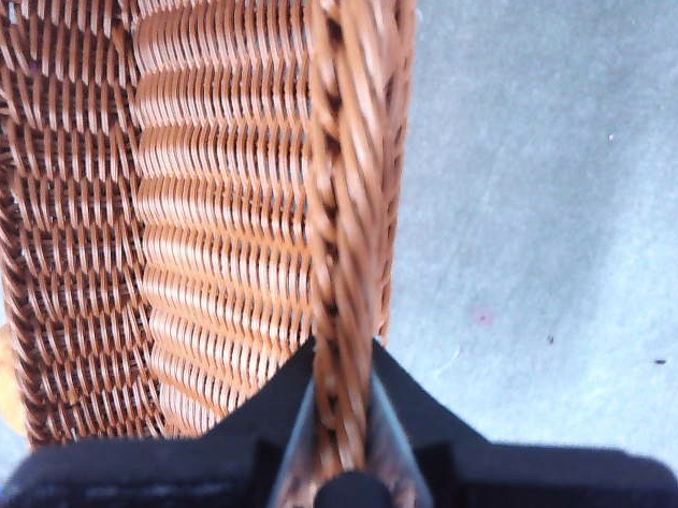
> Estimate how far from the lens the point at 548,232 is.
About 26.1 cm.
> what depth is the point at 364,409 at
Depth: 9.6 cm.
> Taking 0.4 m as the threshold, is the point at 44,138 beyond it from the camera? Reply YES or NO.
NO
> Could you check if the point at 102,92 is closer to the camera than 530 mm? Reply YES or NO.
YES
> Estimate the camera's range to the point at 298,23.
Close to 17.0 cm.
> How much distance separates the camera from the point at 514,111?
It's about 26.2 cm away.
